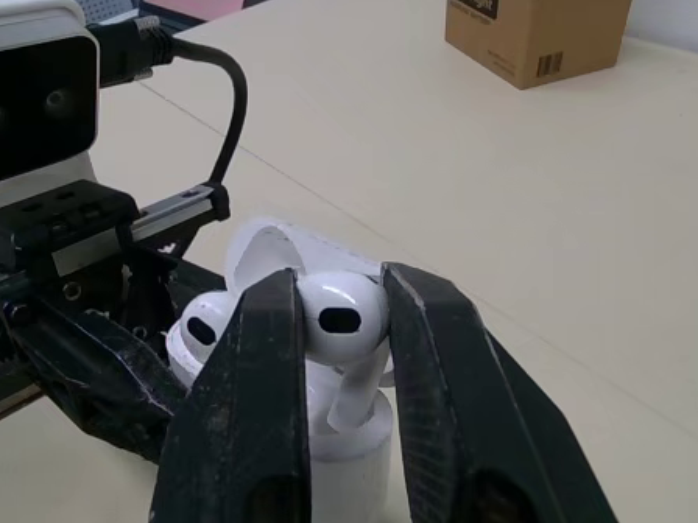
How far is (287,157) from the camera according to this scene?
0.480 metres

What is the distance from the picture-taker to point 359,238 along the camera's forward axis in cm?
40.3

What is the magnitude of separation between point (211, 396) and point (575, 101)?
528 mm

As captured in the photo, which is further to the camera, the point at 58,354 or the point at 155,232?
the point at 155,232

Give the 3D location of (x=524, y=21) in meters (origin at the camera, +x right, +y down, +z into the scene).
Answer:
(0.147, -0.203, 0.514)

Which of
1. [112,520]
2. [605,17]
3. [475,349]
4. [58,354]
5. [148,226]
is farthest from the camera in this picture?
[605,17]

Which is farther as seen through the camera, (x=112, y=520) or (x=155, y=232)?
(x=112, y=520)

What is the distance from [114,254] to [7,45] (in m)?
0.065

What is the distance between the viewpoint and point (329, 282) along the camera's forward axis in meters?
0.094

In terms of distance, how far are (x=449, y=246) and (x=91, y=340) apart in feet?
0.922

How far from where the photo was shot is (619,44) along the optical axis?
0.557 meters

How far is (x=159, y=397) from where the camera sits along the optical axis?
124mm

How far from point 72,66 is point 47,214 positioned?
0.042 metres

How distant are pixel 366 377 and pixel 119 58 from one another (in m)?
0.136

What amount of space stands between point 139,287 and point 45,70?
2.70 inches

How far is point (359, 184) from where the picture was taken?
0.451m

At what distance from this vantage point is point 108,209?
17.0 cm

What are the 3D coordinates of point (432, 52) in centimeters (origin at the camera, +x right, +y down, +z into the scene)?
(8.4, -21.3, 61.5)

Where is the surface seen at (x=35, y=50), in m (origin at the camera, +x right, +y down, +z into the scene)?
(-0.079, -0.053, 0.143)

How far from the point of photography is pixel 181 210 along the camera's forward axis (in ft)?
0.648

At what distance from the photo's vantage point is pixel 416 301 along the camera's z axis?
8.2 centimetres

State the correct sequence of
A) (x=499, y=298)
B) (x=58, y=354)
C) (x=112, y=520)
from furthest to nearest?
(x=499, y=298) → (x=112, y=520) → (x=58, y=354)

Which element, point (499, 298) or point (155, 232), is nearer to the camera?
point (155, 232)
